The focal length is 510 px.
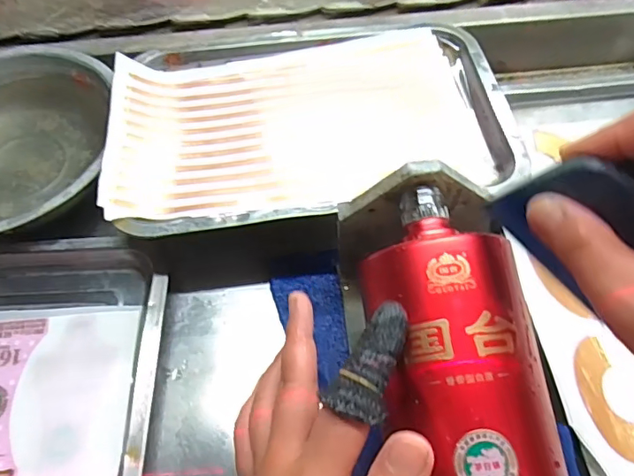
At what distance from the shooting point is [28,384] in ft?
1.177

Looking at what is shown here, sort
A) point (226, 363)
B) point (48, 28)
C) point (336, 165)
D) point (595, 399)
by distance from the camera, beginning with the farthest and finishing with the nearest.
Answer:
point (48, 28) > point (336, 165) > point (226, 363) > point (595, 399)

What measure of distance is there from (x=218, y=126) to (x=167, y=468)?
0.258 m

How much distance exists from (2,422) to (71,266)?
11.8cm

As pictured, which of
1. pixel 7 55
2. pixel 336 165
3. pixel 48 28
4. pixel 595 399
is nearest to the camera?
pixel 595 399

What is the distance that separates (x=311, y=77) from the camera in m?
0.450

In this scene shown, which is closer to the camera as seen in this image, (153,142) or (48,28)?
(153,142)

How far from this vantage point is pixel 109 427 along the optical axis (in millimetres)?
334

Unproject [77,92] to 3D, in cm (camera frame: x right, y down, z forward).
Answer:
(-22.3, -13.5, 47.5)

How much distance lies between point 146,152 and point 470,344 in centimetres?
28.2

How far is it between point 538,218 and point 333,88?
0.893 feet

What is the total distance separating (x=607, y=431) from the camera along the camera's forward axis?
30.8cm

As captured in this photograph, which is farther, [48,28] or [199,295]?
[48,28]

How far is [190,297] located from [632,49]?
50.7 centimetres

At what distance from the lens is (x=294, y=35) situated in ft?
1.501

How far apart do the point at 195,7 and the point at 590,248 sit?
1.532 ft

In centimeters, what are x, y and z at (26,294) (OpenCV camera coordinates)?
(-22.8, 4.4, 40.1)

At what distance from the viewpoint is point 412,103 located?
435 millimetres

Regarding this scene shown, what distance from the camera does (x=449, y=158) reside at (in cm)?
40.1

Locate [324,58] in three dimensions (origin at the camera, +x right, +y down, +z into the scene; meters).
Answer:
(0.007, -0.160, 0.455)

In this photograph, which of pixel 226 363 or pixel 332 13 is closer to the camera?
pixel 226 363

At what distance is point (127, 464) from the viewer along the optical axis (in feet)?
1.035

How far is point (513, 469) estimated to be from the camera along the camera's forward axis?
210 millimetres
